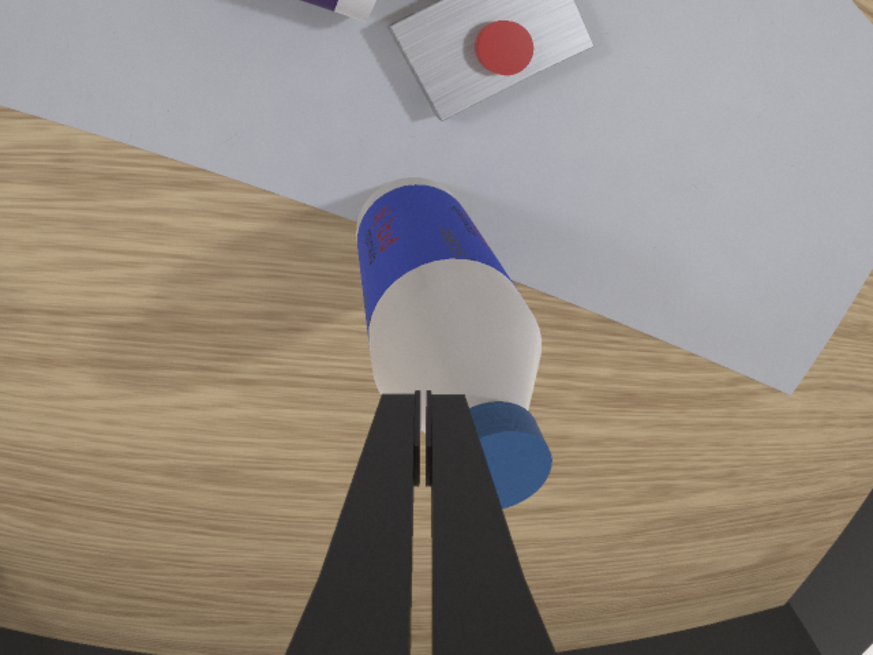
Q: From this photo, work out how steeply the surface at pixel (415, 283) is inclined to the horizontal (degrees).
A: 90°
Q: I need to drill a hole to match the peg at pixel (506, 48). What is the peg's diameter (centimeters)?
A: 2.7cm
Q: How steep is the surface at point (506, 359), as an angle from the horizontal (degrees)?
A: 65°
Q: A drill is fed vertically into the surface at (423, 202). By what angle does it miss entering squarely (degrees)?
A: 90°
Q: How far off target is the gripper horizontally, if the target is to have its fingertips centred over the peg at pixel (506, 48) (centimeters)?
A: 8.9cm
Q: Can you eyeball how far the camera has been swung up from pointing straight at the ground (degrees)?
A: 31°
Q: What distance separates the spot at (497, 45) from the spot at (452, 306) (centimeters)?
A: 14.2cm
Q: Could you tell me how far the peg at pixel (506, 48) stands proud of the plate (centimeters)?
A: 0.9cm
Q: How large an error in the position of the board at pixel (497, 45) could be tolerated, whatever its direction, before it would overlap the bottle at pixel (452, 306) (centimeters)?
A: 3.4cm
